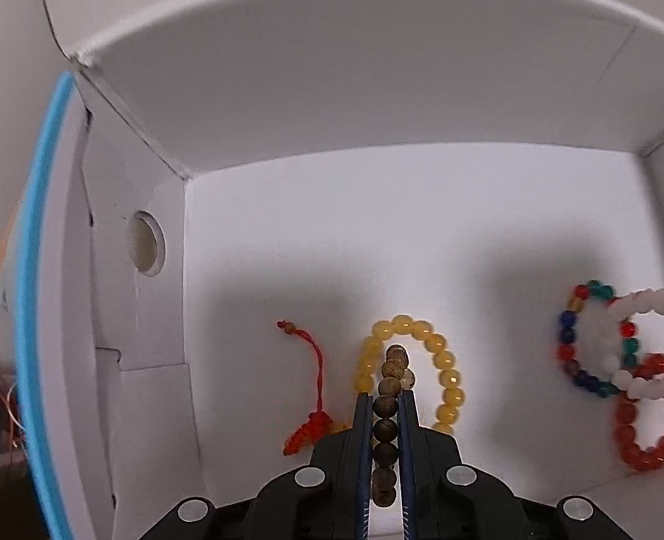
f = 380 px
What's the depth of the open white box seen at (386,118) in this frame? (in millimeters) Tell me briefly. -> Looks like 189 mm.
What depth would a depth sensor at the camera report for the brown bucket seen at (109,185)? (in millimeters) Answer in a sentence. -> The camera can't see the brown bucket from here.
